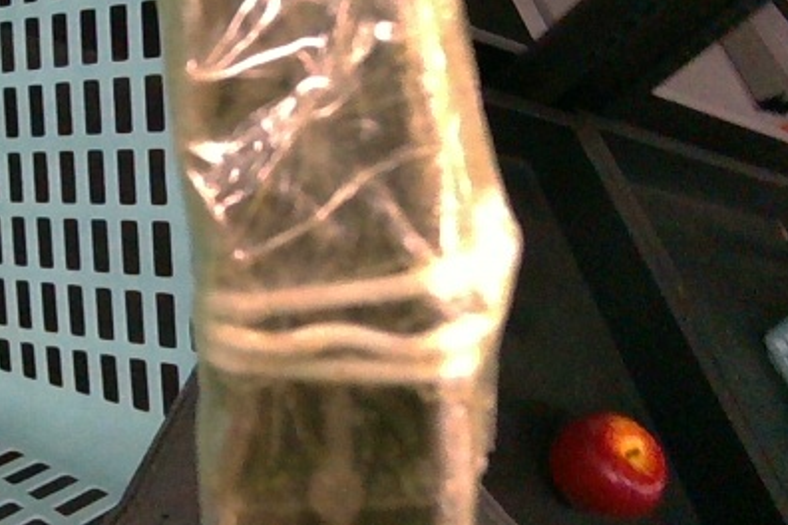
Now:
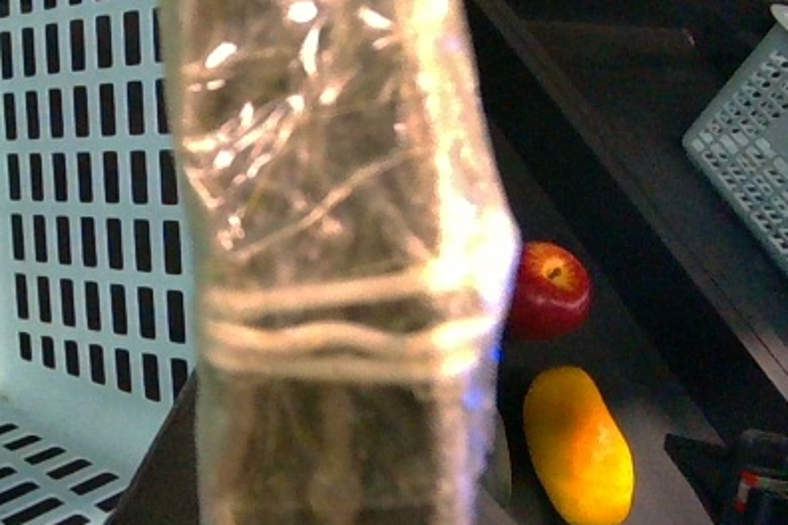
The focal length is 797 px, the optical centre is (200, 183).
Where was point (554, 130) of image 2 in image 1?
[645, 302]
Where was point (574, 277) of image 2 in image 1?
[651, 462]
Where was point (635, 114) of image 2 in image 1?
[722, 300]
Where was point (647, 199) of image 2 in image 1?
[732, 395]
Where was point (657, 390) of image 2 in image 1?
out of view
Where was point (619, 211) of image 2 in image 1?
[700, 401]
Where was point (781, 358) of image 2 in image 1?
out of view
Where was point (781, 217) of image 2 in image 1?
out of view
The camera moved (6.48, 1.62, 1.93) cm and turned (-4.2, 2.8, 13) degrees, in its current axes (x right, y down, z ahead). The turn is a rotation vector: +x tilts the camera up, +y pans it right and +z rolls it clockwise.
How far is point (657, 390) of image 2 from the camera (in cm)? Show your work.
In image 1: out of view, so can't triangulate
Estimated depth ≈ 70.6 cm
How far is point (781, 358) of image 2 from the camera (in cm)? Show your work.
In image 1: out of view, so can't triangulate
Estimated depth ≈ 69.0 cm
